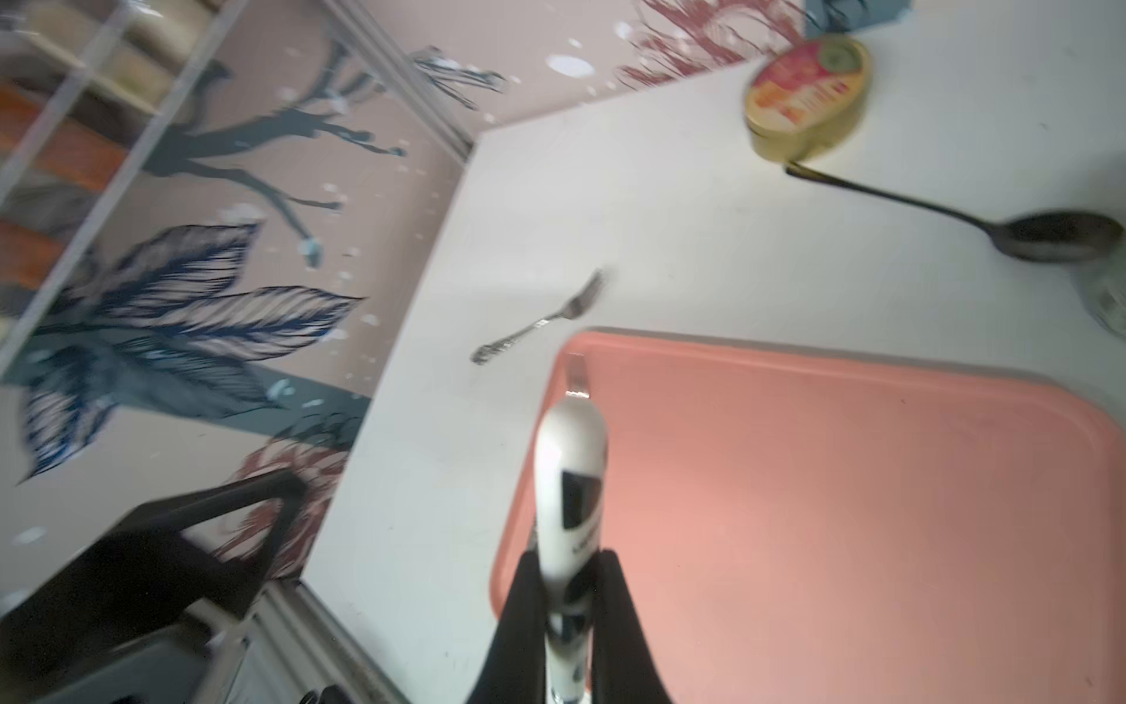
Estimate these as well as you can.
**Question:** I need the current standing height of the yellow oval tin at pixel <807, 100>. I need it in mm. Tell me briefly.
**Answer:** It stands 42mm high.

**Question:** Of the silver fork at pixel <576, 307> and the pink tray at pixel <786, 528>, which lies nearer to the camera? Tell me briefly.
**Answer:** The pink tray, by the look of it.

